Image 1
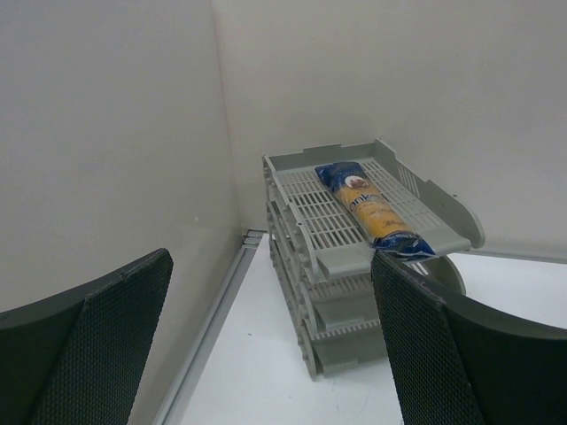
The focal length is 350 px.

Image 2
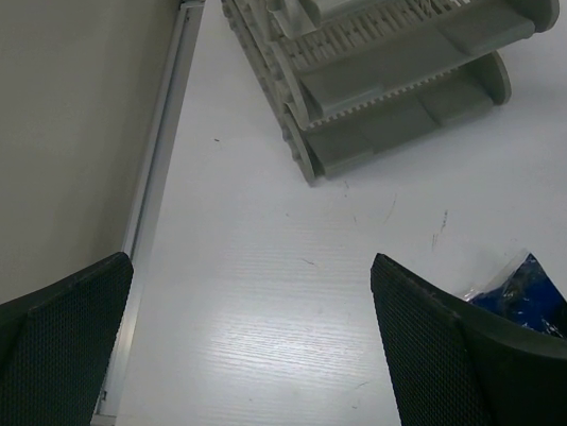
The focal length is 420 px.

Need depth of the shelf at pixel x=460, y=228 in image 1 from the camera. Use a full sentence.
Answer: The distance between the lens and the shelf at pixel x=460, y=228 in image 1 is 19.5 in.
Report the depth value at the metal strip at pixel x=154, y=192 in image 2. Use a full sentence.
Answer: The distance between the lens and the metal strip at pixel x=154, y=192 in image 2 is 20.3 in.
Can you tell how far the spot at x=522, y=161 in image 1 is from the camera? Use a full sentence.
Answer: The spot at x=522, y=161 in image 1 sits 26.4 in from the camera.
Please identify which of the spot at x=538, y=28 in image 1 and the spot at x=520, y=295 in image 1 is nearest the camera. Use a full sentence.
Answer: Weighing the spot at x=538, y=28 in image 1 against the spot at x=520, y=295 in image 1 for camera distance, the nearer is the spot at x=538, y=28 in image 1.
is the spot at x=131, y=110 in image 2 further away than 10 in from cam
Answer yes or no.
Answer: yes
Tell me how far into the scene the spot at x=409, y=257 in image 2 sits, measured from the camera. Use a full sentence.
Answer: From where the picture was taken, the spot at x=409, y=257 in image 2 is about 16.8 in away.
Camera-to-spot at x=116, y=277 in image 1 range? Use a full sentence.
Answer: The distance from the camera to the spot at x=116, y=277 in image 1 is 4.2 in.
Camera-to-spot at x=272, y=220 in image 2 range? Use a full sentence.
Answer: The picture puts the spot at x=272, y=220 in image 2 at a depth of 18.2 in.
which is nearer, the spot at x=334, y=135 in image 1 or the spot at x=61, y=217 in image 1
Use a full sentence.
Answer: Of the spot at x=334, y=135 in image 1 and the spot at x=61, y=217 in image 1, the camera is closer to the spot at x=61, y=217 in image 1.
